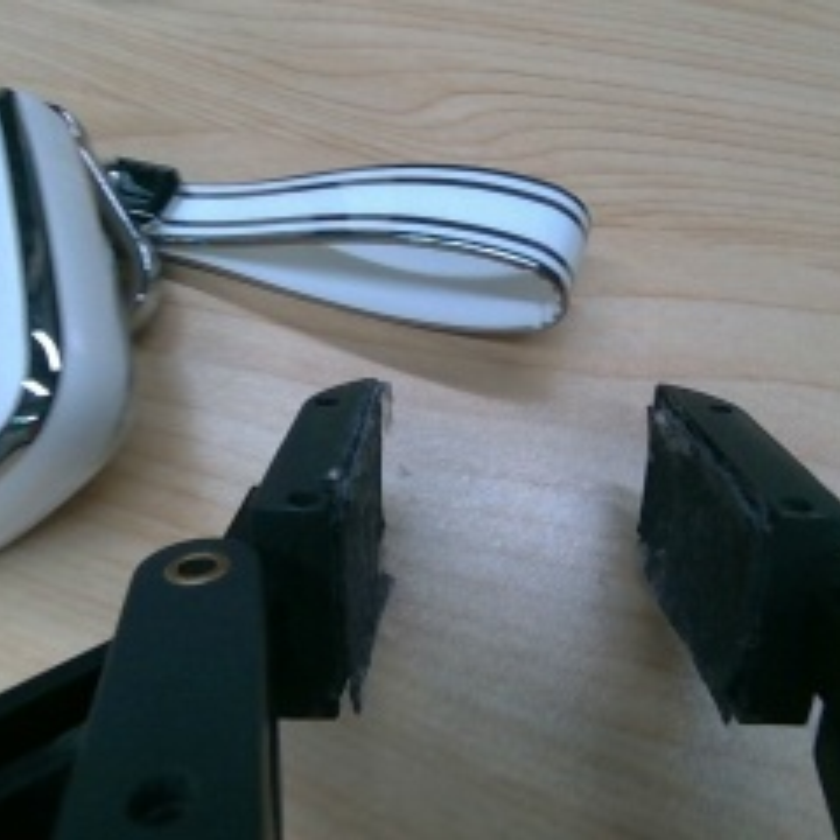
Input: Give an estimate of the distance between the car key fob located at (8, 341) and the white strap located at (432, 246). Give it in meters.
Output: Straight line: 0.058 metres.
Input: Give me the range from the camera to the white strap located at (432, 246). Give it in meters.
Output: 0.113 metres or so.
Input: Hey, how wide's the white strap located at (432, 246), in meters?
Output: Approximately 0.023 metres.
